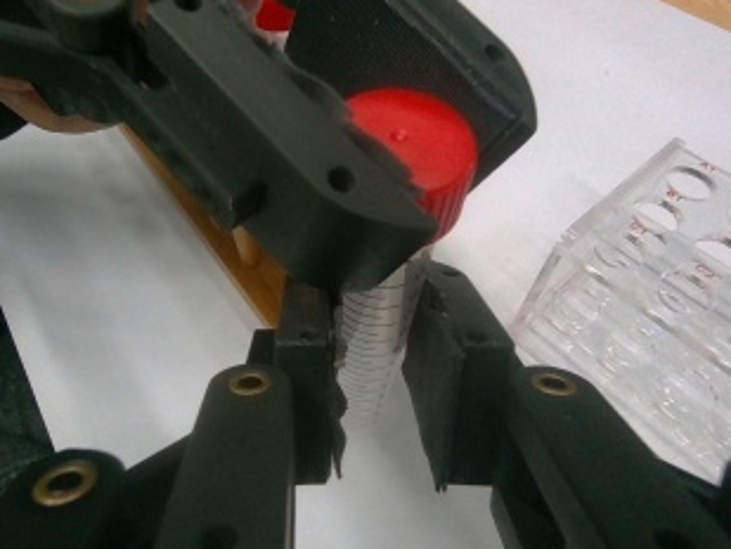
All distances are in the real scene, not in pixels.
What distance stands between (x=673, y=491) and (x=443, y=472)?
35 mm

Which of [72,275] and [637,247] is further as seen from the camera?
[72,275]

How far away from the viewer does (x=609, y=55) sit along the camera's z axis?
0.375 meters

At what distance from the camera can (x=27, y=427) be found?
0.874ft

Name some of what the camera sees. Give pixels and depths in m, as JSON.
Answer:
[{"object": "tube", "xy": [377, 349], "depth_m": 0.097}]

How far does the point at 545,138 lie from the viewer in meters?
0.323

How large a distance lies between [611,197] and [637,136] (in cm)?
15.9

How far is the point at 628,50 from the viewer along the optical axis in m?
0.379

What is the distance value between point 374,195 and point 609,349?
187 millimetres

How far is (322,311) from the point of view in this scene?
0.275 ft

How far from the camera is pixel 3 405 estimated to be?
0.272 meters

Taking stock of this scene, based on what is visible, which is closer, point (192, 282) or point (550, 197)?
point (192, 282)

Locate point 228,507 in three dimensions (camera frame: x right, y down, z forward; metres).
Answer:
(-0.014, 0.023, 0.050)

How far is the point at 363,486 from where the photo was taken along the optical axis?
0.204m

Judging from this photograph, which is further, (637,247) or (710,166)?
(710,166)

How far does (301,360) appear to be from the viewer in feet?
0.249

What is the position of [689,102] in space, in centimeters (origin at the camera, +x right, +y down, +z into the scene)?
(20.6, -11.0, 34.7)
